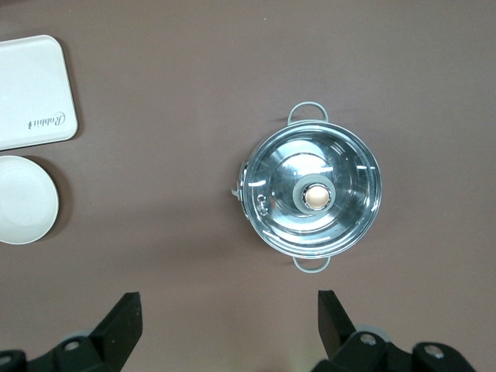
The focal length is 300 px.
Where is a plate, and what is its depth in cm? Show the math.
Position in the image: (28, 190)
Edge pixels: (29, 160), (29, 242)
Apparent size = 242 - 160 = 82 px
True size ≈ 18.1 cm
Depth = focal length × true size / apparent size = 300 × 18.1 / 82 = 66.2 cm
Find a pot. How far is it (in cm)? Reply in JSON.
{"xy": [308, 190], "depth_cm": 47.3}
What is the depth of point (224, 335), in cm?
69.9
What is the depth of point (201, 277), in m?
0.685
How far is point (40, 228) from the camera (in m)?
0.664
